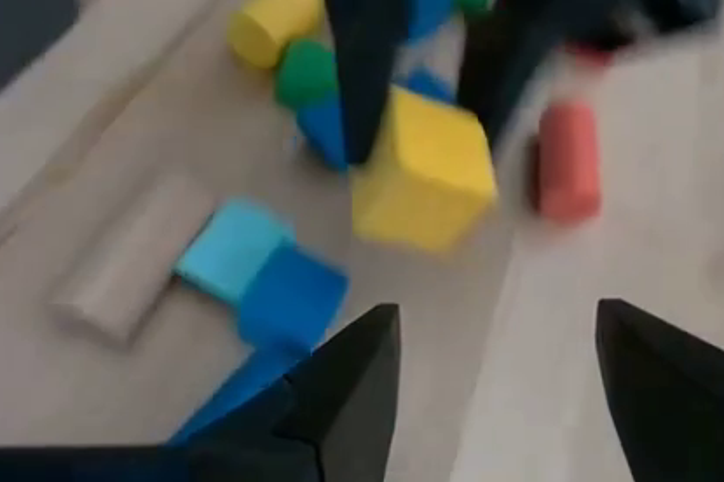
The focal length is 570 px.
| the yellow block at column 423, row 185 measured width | 0.04 m |
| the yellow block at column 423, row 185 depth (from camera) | 0.15 m |
